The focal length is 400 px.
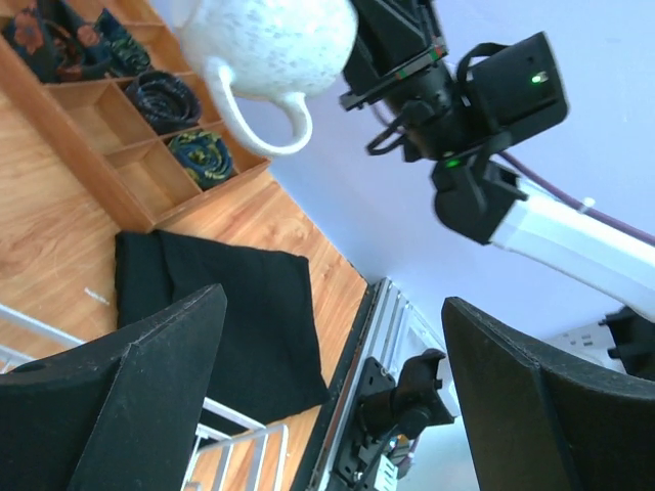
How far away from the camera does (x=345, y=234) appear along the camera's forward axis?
0.807 meters

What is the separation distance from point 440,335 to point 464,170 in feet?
1.991

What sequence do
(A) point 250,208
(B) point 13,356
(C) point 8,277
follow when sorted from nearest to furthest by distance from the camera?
(B) point 13,356
(C) point 8,277
(A) point 250,208

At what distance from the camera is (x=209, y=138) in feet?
1.756

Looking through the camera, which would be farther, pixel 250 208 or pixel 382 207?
pixel 382 207

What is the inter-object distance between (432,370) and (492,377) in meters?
0.436

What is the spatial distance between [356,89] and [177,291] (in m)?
0.274

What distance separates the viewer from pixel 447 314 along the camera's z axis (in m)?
0.141

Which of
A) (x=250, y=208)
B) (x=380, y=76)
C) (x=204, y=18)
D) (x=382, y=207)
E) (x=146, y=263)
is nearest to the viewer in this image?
(x=204, y=18)

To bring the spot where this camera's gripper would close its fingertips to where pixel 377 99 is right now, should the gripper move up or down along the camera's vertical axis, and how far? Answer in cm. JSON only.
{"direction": "up", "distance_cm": 12.3}

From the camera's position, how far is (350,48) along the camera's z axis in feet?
0.756

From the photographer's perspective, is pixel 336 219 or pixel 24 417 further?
pixel 336 219

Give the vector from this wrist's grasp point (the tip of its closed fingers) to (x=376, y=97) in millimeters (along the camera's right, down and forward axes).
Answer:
(30, -124, 129)

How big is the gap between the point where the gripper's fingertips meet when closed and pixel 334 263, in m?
0.569

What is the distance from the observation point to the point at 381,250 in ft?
2.642

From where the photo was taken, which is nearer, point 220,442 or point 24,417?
point 24,417

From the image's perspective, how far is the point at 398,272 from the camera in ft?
2.704

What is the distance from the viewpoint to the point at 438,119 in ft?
1.047

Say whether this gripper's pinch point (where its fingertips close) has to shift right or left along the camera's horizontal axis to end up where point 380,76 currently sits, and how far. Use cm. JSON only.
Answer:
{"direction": "right", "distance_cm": 3.1}

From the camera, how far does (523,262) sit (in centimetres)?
73.7

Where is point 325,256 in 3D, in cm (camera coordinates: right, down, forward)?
(-1.4, 1.3, 70.9)

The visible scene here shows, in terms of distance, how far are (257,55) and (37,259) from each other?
303 mm

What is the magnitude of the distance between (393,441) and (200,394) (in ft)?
1.758

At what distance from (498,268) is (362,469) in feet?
1.448

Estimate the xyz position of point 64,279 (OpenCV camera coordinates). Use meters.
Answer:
(-0.255, 0.029, 0.375)

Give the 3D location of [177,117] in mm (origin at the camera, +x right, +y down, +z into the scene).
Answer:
(-198, -167, 504)

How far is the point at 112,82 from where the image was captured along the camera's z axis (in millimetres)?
463
